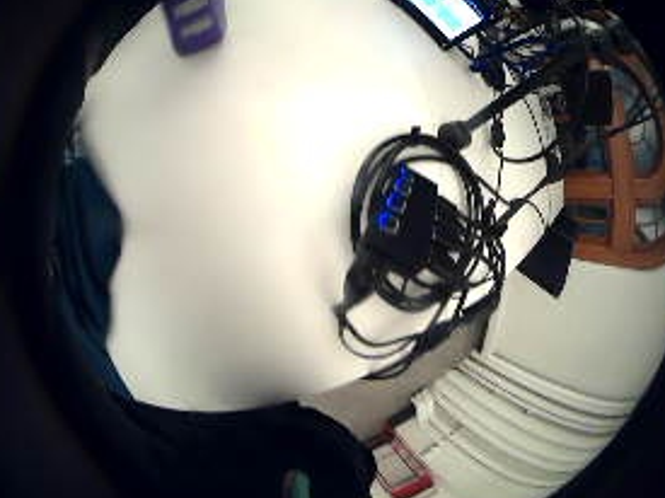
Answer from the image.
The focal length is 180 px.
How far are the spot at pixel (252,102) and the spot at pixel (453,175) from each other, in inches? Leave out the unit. 8.3
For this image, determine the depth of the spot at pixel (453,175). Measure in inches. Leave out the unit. 6.6
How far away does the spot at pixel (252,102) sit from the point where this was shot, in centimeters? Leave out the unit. 10.3
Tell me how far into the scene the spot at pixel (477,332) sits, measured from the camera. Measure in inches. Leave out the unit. 48.4
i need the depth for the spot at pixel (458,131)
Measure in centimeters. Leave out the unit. 13.0
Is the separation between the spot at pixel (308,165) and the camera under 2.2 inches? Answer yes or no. No
